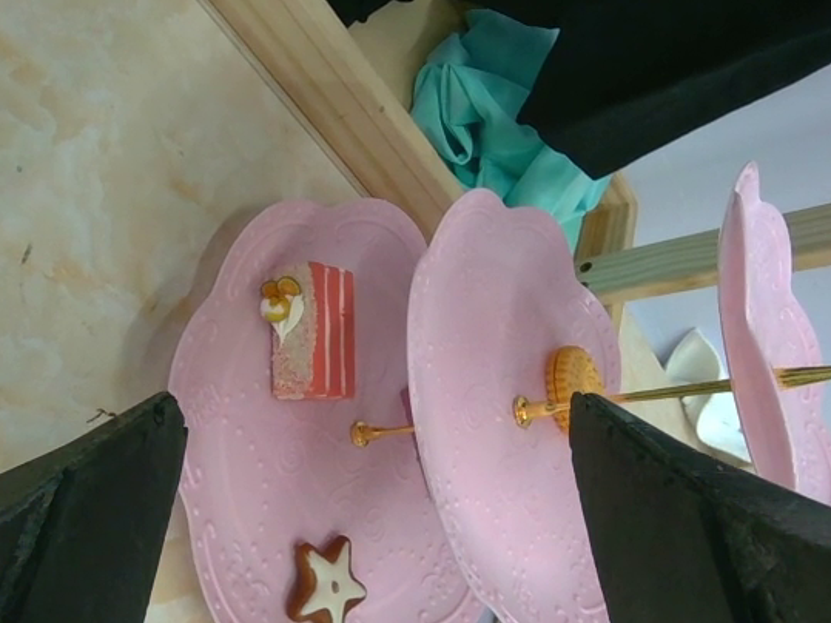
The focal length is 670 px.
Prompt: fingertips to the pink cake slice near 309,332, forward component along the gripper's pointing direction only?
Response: 0.117 metres

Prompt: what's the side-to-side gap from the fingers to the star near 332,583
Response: 0.021 metres left

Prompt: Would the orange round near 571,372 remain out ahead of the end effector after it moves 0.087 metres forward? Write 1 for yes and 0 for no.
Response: 1

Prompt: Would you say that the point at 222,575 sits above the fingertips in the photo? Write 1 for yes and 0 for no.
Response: 0

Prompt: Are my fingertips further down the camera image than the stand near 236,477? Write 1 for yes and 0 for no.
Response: 0

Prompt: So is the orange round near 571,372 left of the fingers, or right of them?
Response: right

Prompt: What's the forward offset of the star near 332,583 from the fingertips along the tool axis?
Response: 0.029 metres

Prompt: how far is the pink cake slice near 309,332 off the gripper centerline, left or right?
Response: 0.031 metres left

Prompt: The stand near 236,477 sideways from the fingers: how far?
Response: 0.063 metres left

